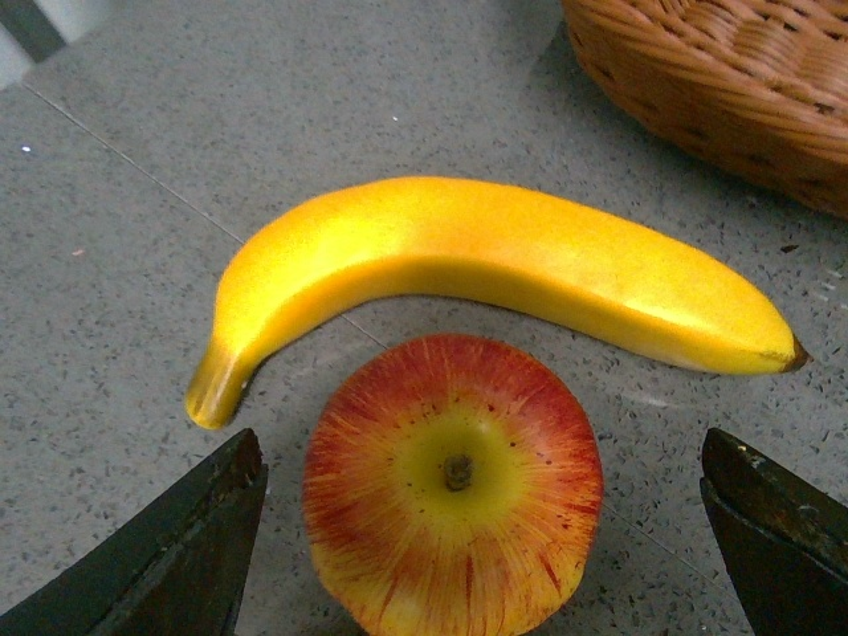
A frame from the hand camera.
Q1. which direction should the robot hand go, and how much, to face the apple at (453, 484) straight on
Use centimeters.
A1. 0.3 centimetres left, then 1.1 centimetres down

